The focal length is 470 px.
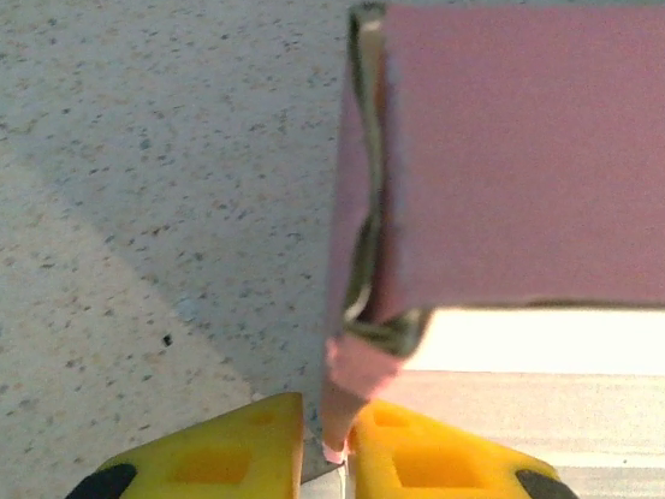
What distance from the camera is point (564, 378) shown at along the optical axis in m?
0.154

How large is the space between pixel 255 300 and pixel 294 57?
109 mm

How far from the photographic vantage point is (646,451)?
0.145 meters

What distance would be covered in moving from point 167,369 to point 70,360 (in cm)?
3.3

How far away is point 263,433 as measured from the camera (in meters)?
0.073

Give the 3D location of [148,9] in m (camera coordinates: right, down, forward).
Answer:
(-0.085, -0.111, 0.211)

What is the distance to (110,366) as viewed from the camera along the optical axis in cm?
15.0

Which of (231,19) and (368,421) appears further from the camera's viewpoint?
(231,19)

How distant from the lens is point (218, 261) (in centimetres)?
16.5

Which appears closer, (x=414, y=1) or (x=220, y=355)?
(x=220, y=355)

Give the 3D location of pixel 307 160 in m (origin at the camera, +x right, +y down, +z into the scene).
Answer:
(-0.010, -0.034, 0.182)

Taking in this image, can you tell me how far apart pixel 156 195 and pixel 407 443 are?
0.139 meters

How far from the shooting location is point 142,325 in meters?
0.155

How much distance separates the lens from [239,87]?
0.195m

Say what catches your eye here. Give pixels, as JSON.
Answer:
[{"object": "raised wall", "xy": [534, 154]}]

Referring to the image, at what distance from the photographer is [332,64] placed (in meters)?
0.200

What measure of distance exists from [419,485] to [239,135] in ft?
0.490

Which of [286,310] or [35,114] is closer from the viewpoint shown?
[286,310]
